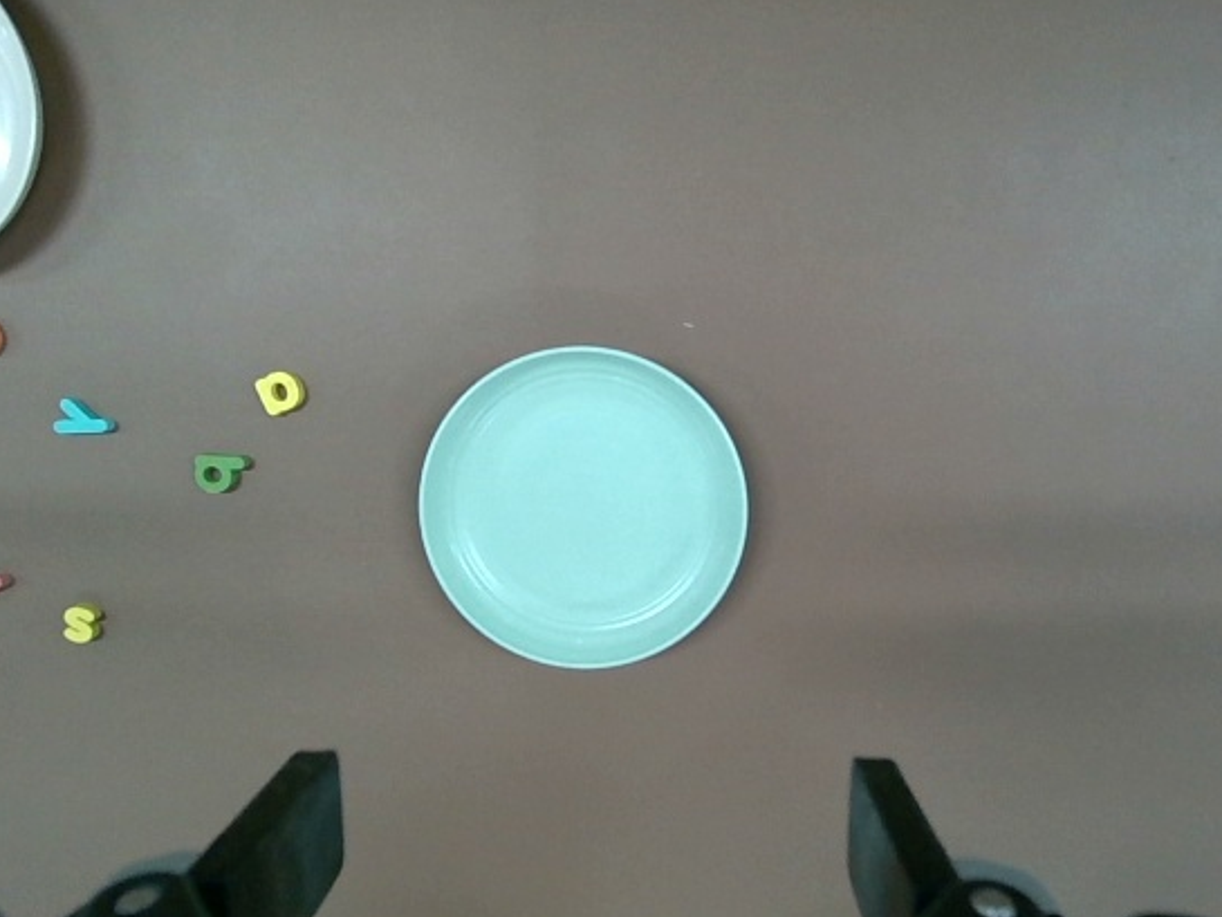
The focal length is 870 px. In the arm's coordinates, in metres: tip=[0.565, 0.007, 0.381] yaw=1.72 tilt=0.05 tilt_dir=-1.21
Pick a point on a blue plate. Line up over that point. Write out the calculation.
Blue plate: pixel (581, 480)
Going straight down, the gripper lands at: (665, 480)
Error right in the image ≈ -0.052 m
Error up in the image ≈ 0.000 m
Image right, in the arm's axes = (cos(yaw), sin(yaw)) = (cos(1.72), sin(1.72)) = (-0.149, 0.989)
Image up, in the arm's axes = (-sin(yaw), cos(yaw)) = (-0.989, -0.149)
Move = error right · image right + error up · image up = -0.052 · (-0.149, 0.989) + 0.000 · (-0.989, -0.149) = (0.008, -0.051) m
New position = tip + move = (0.565, 0.007) + (0.008, -0.051) = (0.573, -0.044) m
Length of the move = √(0.008² + (-0.051)²) = 0.052 m
Lined up already (within 0.02 m)? 0.052 ≥ 0.02, so no
